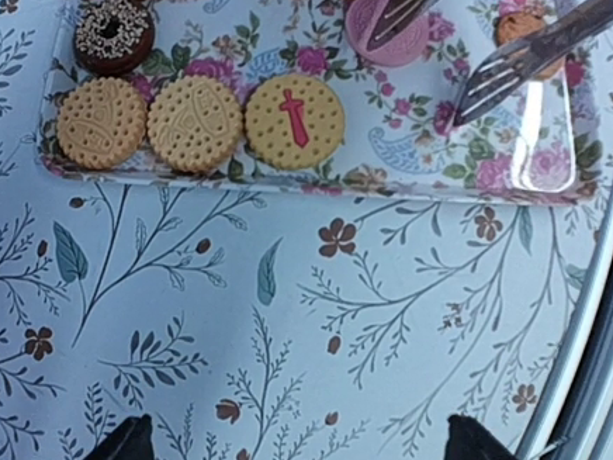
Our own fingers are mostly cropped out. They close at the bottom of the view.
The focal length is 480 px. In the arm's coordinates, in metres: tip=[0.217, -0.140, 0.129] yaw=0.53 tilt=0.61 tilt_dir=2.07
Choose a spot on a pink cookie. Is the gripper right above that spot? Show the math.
Pink cookie: at (366, 9)
Where the gripper would land: (295, 356)
Offset right in the image ~ 0.038 m
Offset up in the image ~ 0.177 m
Image right, in the arm's axes = (cos(yaw), sin(yaw)) = (cos(0.53), sin(0.53)) = (0.863, 0.506)
Image up, in the arm's axes = (-sin(yaw), cos(yaw)) = (-0.506, 0.863)
Move = offset right * image right + offset up * image up = 0.038 * (0.863, 0.506) + 0.177 * (-0.506, 0.863) = (-0.057, 0.172) m
Target = tip + move = (0.217, -0.140) + (-0.057, 0.172) = (0.160, 0.032) m
Length of the move = sqrt((-0.057)**2 + 0.172**2) = 0.181 m
Lined up (within 0.02 m)? 0.181 >= 0.02, so no
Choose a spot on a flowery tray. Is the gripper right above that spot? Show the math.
Flowery tray: at (253, 17)
Where the gripper would land: (295, 356)
Offset right in the image ~ -0.023 m
Offset up in the image ~ 0.173 m
Image right, in the arm's axes = (cos(yaw), sin(yaw)) = (cos(0.53), sin(0.53)) = (0.863, 0.506)
Image up, in the arm's axes = (-sin(yaw), cos(yaw)) = (-0.506, 0.863)
Move = offset right * image right + offset up * image up = -0.023 * (0.863, 0.506) + 0.173 * (-0.506, 0.863) = (-0.107, 0.138) m
Target = tip + move = (0.217, -0.140) + (-0.107, 0.138) = (0.110, -0.002) m
Length of the move = sqrt((-0.107)**2 + 0.138**2) = 0.175 m
Lined up (within 0.02 m)? 0.175 >= 0.02, so no
